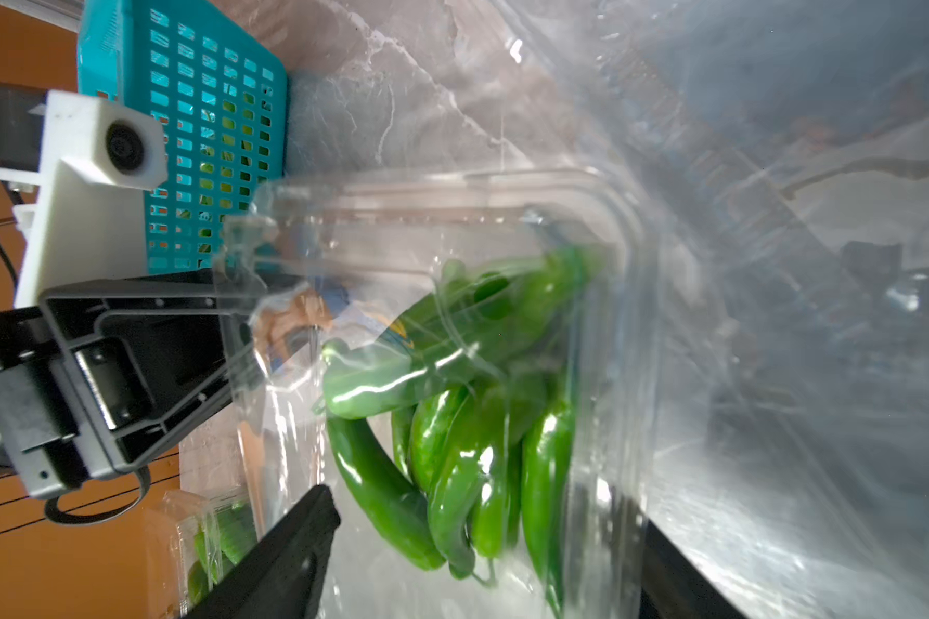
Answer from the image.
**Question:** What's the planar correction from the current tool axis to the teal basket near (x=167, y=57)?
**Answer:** left by 7.2 in and up by 4.7 in

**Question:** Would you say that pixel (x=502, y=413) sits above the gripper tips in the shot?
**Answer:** yes

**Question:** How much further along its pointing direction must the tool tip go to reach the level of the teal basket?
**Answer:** ~7.4 in

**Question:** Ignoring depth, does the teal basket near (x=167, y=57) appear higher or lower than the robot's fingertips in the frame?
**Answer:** higher

